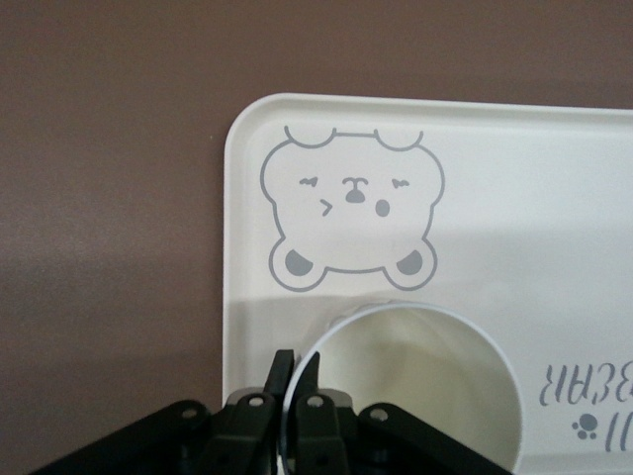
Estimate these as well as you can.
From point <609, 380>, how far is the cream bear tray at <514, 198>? 5 in
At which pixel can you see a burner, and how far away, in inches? No burner in view, so I can't say.
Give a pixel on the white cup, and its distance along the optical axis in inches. <414, 387>, 8 in
